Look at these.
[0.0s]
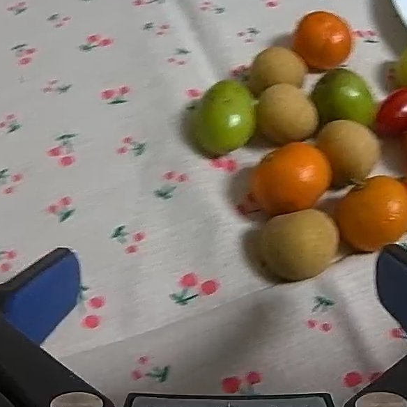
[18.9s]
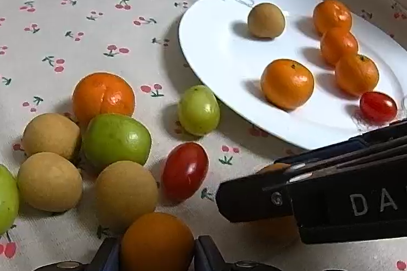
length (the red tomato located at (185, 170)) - 1.3 inches
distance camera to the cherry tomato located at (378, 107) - 9.4 inches
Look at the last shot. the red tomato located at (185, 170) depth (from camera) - 7.5 inches
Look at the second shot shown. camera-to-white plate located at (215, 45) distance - 10.9 inches
